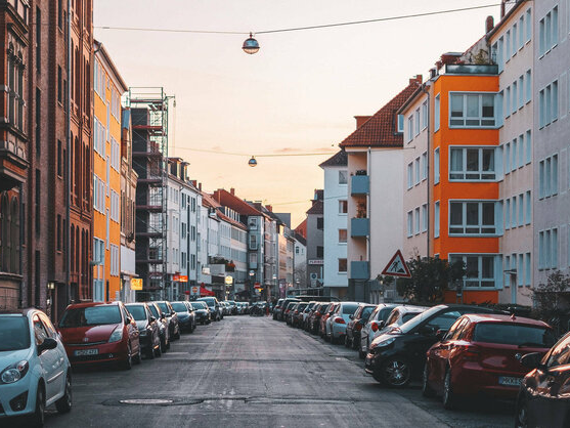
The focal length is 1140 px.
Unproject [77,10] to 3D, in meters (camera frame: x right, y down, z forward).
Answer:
(-10.08, -9.86, 55.16)

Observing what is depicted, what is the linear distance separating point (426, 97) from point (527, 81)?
12308 mm

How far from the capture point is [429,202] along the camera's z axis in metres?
59.8

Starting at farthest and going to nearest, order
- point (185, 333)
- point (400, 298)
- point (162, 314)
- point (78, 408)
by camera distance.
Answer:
point (400, 298) > point (185, 333) > point (162, 314) > point (78, 408)

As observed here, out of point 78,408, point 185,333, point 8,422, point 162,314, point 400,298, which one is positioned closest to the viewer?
point 8,422

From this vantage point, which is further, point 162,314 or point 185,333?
point 185,333

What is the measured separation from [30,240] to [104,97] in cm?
2769

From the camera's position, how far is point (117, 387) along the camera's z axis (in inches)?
819

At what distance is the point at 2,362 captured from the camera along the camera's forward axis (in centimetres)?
1391

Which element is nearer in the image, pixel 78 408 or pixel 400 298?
pixel 78 408

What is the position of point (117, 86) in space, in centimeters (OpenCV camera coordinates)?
(-1089, -827, 7389)

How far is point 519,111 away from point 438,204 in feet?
27.0

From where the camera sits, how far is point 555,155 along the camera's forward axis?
4348 centimetres

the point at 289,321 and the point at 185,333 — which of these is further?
the point at 289,321

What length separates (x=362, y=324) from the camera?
35396mm

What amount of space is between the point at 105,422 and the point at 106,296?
51355 millimetres

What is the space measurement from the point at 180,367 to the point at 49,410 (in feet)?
33.3

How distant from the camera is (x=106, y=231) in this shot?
220ft

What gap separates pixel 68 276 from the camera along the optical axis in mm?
48002

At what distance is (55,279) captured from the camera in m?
47.3

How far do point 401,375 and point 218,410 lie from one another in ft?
19.0

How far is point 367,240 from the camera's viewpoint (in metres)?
77.9

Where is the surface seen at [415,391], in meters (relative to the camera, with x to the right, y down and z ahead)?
(2.33, 3.16, 20.43)
